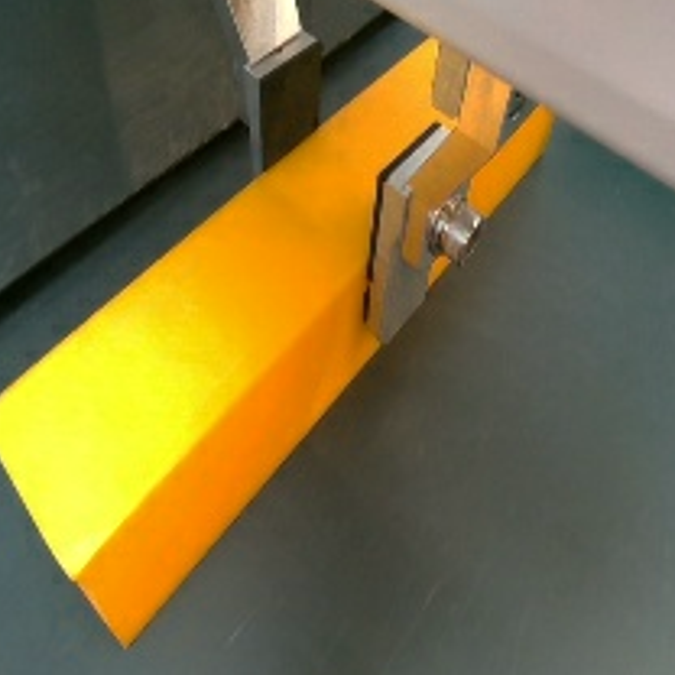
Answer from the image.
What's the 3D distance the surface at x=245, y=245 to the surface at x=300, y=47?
Roughly 42 millimeters
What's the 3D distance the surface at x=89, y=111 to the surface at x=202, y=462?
Roughly 118 millimeters
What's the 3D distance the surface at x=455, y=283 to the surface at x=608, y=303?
Roughly 49 millimeters
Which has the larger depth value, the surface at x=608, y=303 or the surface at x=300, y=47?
The surface at x=608, y=303
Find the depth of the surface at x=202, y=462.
Roughly 103 millimeters
